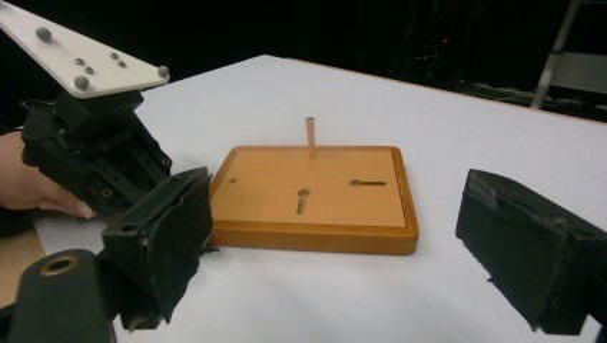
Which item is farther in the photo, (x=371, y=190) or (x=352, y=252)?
(x=371, y=190)

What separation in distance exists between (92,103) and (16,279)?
15.3 centimetres

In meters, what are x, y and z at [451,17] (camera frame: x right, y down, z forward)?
(0.937, -0.968, 1.947)

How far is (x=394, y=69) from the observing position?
1.62m

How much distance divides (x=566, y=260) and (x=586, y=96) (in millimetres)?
2297

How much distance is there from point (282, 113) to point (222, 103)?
114 mm

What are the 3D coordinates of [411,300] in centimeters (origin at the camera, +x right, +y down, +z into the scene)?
(6.9, 8.2, 19.5)

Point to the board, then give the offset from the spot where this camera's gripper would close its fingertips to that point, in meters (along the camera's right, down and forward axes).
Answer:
(315, 189), offset (0.002, 0.009, 0.149)

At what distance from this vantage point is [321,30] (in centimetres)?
163.1

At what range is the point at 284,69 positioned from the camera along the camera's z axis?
0.62 m

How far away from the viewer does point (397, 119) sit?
40.5 centimetres

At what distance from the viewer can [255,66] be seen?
655 millimetres

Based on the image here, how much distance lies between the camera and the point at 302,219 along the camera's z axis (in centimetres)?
23.2

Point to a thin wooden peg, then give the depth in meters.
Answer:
(309, 136), 0.303 meters

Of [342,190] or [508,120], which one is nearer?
[342,190]

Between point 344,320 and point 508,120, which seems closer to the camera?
point 344,320

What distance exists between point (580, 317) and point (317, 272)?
165mm

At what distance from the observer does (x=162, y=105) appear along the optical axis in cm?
50.5

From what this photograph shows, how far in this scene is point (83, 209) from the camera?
21.6cm
